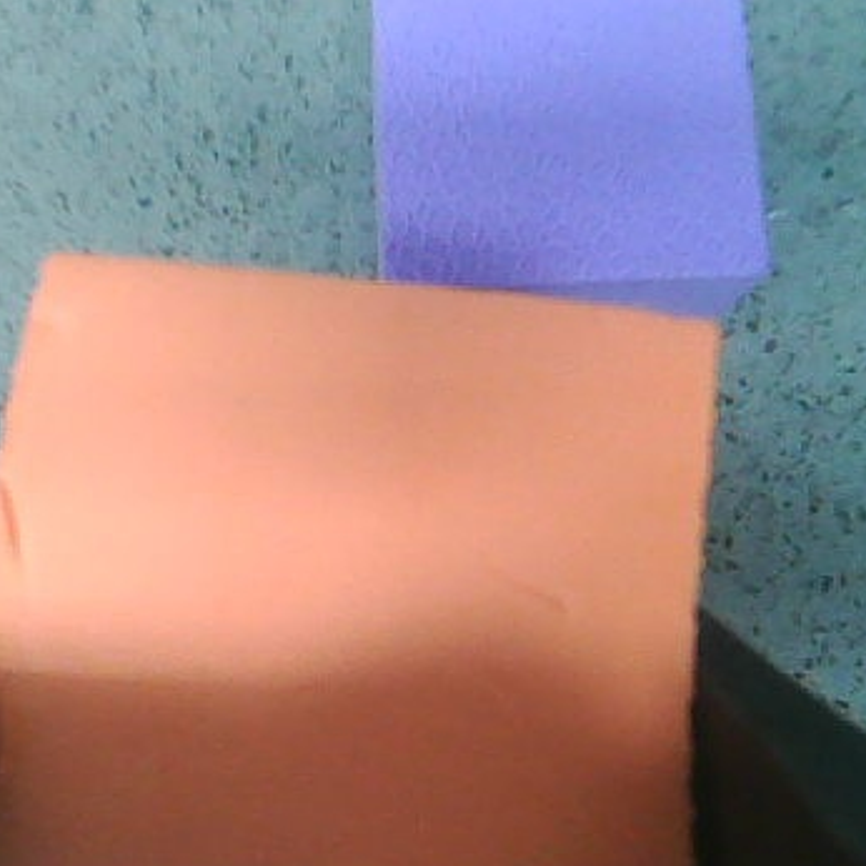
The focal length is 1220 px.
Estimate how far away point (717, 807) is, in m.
0.09
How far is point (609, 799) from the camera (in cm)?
9.5
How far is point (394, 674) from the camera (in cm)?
9.8
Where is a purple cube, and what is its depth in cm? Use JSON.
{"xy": [566, 138], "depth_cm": 19.8}
